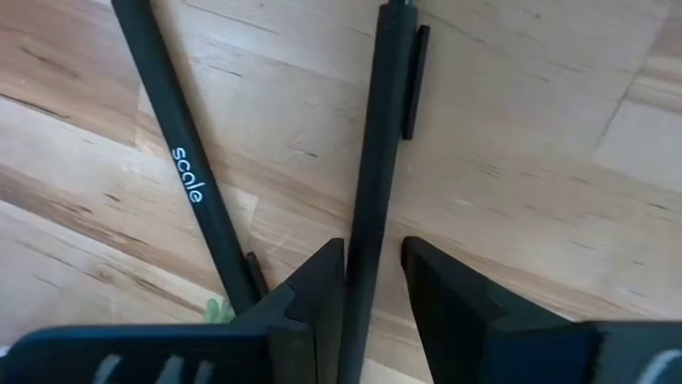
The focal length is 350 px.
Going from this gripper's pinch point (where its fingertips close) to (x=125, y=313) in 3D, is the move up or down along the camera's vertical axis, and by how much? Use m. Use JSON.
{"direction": "down", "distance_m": 0.033}

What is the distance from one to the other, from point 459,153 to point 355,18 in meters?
0.048

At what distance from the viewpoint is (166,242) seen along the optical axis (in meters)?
0.130

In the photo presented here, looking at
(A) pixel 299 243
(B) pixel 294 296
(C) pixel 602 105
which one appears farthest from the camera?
(A) pixel 299 243

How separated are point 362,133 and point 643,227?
8.4 centimetres

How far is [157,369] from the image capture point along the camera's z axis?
0.035m

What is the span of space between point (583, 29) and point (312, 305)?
3.69 inches

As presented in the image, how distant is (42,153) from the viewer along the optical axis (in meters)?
0.130

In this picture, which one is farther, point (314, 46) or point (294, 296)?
point (314, 46)

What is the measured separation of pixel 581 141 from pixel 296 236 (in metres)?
0.089

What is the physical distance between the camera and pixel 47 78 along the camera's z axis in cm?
12.0

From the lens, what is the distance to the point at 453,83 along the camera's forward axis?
95 mm

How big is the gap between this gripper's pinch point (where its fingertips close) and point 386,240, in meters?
0.004

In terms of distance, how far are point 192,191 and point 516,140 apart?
99mm

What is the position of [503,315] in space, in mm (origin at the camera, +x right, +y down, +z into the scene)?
(28, 22, 61)

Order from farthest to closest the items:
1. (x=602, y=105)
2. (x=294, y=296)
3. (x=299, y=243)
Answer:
1. (x=299, y=243)
2. (x=602, y=105)
3. (x=294, y=296)

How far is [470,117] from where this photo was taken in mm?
97

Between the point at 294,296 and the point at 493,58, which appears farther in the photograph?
the point at 493,58

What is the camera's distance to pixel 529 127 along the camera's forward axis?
95mm

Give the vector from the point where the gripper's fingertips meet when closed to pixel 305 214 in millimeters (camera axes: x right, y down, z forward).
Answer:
(-25, -11, 5)

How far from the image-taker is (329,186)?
0.362 ft

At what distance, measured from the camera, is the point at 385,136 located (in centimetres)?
9.6

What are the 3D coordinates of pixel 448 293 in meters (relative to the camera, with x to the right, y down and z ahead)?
(0.021, 0.022, 0.073)

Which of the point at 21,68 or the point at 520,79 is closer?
the point at 520,79

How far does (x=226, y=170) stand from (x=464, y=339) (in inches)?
3.45

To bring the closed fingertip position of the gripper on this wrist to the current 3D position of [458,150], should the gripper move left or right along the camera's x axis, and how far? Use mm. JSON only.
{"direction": "right", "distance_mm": 22}

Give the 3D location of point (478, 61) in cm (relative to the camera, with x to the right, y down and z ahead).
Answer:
(3.6, -3.5, 9.3)
